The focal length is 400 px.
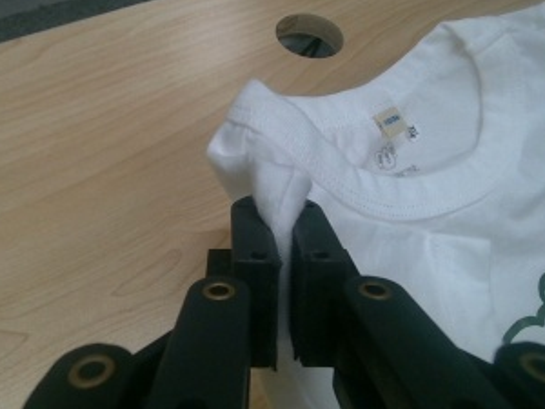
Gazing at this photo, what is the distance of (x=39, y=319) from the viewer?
15.9cm

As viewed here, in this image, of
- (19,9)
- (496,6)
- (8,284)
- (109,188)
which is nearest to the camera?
(8,284)

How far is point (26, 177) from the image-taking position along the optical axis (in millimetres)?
191

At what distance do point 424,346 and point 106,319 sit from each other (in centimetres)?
14.5

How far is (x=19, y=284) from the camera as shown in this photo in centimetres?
16.5

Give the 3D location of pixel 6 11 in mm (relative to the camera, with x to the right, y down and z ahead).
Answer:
(-786, -571, 1082)

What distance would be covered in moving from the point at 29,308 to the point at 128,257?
0.153 feet

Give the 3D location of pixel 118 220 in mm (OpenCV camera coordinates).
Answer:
(-76, 8, 188)

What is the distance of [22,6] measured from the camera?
110.4cm

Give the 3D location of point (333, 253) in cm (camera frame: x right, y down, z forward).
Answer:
(1.2, 1.0, 8.1)

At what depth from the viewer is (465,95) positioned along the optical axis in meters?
0.202

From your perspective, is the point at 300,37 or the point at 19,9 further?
the point at 19,9

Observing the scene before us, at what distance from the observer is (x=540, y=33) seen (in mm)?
212

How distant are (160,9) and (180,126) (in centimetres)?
11.0

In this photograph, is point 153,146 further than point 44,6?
No

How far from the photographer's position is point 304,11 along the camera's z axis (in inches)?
11.75

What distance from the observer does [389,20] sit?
1.014 feet

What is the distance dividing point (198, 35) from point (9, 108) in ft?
0.426

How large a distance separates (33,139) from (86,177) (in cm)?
4.1

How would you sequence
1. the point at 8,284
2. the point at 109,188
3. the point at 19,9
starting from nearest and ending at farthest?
the point at 8,284 → the point at 109,188 → the point at 19,9

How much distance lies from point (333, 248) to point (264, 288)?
0.017 metres

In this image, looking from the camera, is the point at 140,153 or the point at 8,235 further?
the point at 140,153

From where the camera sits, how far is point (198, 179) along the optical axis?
8.23 inches
